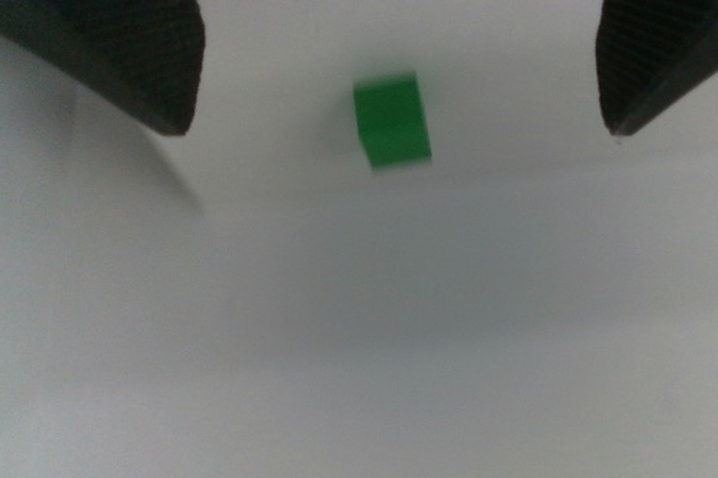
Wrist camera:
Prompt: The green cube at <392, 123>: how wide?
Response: 0.049 meters.

